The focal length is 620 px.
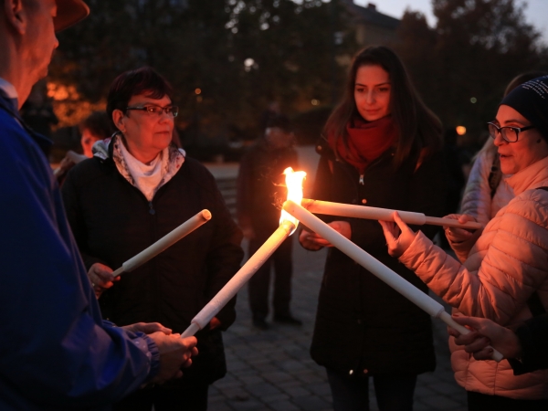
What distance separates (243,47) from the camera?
33.3 m

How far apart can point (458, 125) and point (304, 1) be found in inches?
517

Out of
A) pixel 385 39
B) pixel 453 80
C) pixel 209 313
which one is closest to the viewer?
pixel 209 313

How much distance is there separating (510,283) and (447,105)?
4125 cm

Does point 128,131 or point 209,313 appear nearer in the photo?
point 209,313

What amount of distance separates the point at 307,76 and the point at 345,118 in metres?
34.0

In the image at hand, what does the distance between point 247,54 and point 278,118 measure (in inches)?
1083

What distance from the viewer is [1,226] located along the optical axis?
1249 mm

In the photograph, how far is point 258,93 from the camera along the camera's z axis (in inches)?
1340

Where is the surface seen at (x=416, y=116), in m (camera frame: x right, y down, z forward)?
(0.70, -0.44, 3.06)

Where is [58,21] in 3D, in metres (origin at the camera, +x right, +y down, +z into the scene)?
(-0.66, -0.56, 1.89)

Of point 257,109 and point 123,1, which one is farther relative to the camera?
point 257,109

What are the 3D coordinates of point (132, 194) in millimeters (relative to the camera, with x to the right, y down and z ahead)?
(-666, -50, 2934)

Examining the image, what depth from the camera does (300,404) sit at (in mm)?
4907

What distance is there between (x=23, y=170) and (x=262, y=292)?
5957 millimetres

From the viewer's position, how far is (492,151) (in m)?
3.78

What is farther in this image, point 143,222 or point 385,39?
point 385,39

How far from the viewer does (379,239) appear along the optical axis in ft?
9.49

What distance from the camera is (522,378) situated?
7.73 feet

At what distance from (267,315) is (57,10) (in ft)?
19.0

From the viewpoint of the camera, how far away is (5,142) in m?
1.29

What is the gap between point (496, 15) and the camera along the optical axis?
143 feet

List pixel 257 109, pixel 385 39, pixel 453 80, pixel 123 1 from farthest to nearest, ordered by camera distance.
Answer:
pixel 385 39 → pixel 453 80 → pixel 257 109 → pixel 123 1
